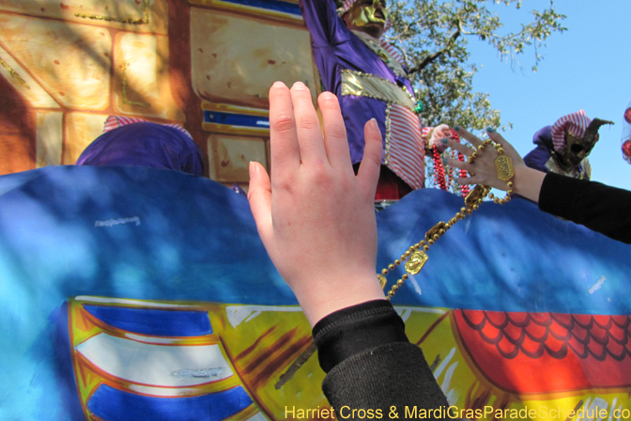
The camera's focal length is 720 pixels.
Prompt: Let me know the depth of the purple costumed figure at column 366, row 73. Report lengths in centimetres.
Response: Roughly 351.6 centimetres

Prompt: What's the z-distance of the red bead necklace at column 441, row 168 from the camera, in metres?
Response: Roughly 3.453 metres

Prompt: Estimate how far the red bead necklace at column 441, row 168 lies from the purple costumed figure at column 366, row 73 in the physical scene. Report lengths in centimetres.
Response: Roughly 58.9 centimetres

